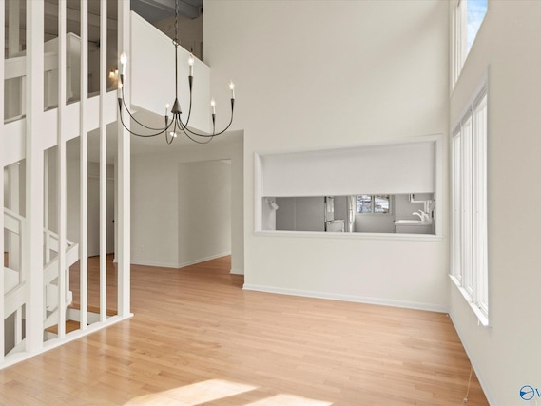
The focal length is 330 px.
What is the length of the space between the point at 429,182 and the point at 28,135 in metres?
4.27

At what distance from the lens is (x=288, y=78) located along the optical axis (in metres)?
4.78

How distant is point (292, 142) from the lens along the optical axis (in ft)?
15.7

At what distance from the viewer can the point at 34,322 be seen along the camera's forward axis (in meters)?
2.83

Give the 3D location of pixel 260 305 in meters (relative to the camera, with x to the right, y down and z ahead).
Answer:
(-0.13, 1.32, 4.26)

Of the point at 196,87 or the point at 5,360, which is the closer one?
the point at 5,360

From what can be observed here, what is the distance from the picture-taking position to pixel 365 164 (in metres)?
4.49

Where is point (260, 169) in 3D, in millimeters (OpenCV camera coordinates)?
(-158, -509, 5080)

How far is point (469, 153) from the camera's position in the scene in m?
3.04

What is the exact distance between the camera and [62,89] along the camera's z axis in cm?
305

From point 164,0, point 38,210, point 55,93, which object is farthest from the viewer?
point 164,0

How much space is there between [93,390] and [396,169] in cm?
391

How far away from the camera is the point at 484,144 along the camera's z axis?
8.45 ft

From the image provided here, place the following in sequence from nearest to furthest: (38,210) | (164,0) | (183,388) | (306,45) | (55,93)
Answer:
(183,388) < (38,210) < (55,93) < (306,45) < (164,0)

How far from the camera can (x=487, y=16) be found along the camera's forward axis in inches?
85.7

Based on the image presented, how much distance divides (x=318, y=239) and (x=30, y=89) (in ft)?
11.7

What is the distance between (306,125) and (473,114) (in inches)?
94.5

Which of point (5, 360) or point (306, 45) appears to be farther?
point (306, 45)

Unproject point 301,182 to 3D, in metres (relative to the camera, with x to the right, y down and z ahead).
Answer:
(0.47, -0.31, 4.91)

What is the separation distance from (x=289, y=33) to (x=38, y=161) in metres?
3.63

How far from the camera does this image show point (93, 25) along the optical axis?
6.98 meters

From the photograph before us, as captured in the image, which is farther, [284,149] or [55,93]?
[284,149]

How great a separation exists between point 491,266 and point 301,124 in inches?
125
